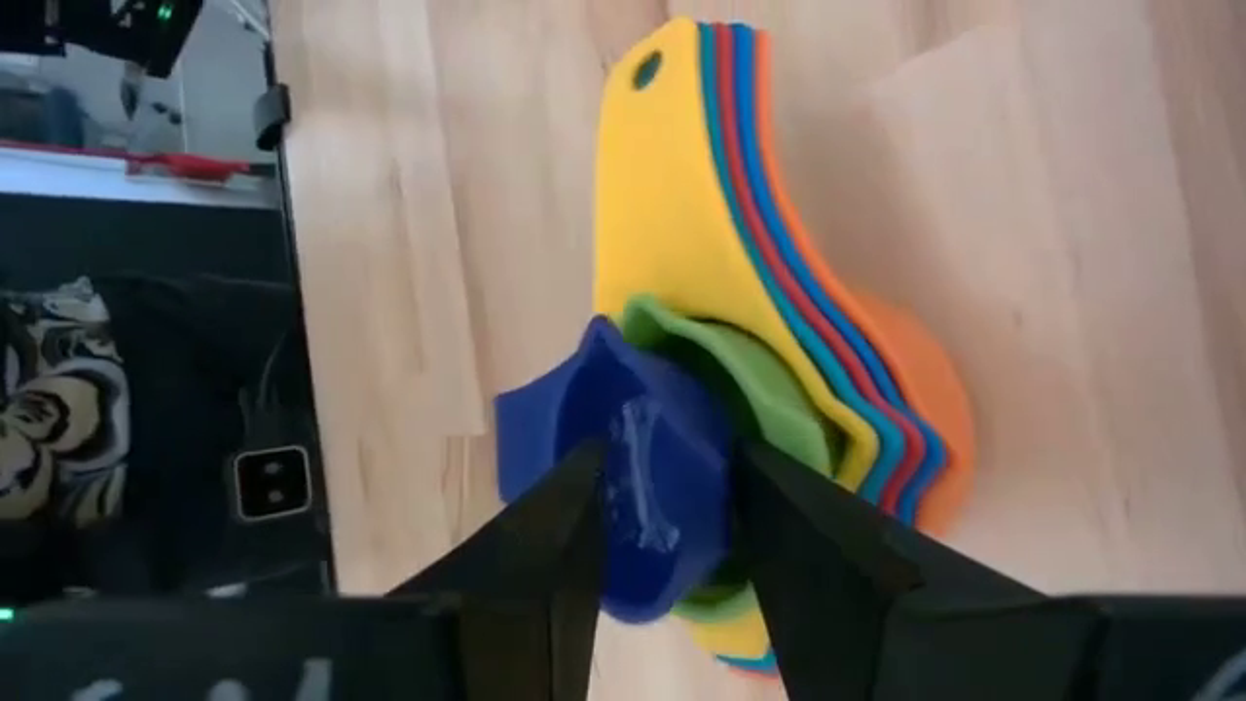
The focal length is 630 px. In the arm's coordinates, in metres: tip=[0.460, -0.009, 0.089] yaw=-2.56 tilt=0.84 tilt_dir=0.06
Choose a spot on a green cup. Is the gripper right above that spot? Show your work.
Green cup: pixel (768, 398)
Going straight down, the gripper lands at: (677, 459)
Error right in the image ~ 0.012 m
Error up in the image ~ 0.010 m
Image right, in the arm's axes = (cos(yaw), sin(yaw)) = (cos(-2.56), sin(-2.56)) = (-0.836, -0.549)
Image up, in the arm's axes = (-sin(yaw), cos(yaw)) = (0.549, -0.836)
Move = error right * image right + error up * image up = 0.012 * (-0.836, -0.549) + 0.010 * (0.549, -0.836) = (-0.005, -0.015) m
New position = tip + move = (0.460, -0.009) + (-0.005, -0.015) = (0.455, -0.024) m
Distance to move = sqrt((-0.005)**2 + (-0.015)**2) = 0.016 m
Lined up (within 0.02 m)? 0.016 < 0.02, so yes
